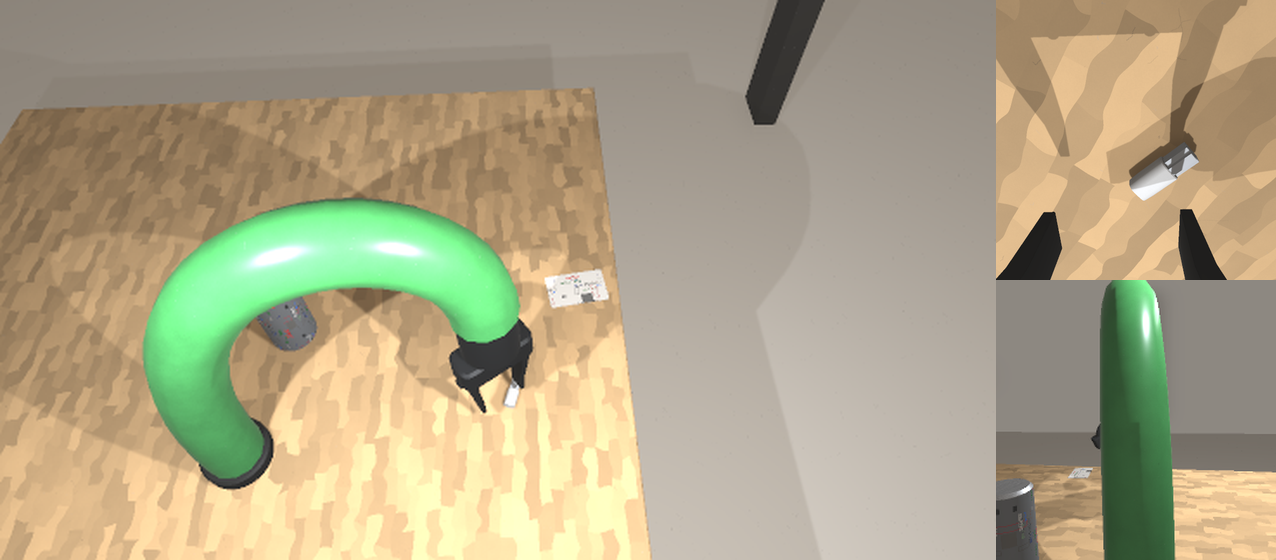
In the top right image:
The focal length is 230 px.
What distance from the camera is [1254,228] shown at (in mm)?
156

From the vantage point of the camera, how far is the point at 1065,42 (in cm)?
10.6

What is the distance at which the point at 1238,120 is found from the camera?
4.84 inches

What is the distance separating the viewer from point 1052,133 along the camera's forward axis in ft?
0.413

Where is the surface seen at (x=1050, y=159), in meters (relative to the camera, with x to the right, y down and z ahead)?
(-0.049, 0.011, 0.133)

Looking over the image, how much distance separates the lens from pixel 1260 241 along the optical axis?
0.162 meters

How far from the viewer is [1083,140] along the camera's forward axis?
5.03 inches

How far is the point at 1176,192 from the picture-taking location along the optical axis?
0.469 ft

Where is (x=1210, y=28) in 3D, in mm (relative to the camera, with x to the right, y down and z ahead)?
(34, -50, 104)

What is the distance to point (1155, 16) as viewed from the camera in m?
0.102

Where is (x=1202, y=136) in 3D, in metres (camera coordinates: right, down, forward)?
(0.037, -0.002, 0.127)

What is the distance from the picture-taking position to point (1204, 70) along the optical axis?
11.2 cm
